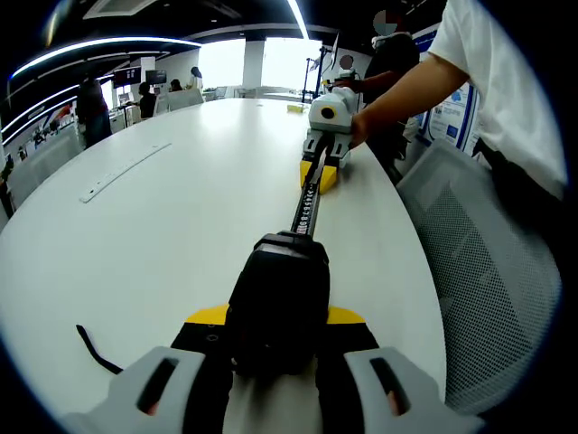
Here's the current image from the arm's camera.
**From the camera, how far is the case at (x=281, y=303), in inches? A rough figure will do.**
3in

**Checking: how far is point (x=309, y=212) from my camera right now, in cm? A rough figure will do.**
24cm

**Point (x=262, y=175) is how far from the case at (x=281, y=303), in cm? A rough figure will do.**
27cm

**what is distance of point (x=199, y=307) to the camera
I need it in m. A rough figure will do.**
0.14m

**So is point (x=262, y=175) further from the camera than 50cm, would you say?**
Nope

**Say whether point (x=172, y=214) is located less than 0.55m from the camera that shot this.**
Yep

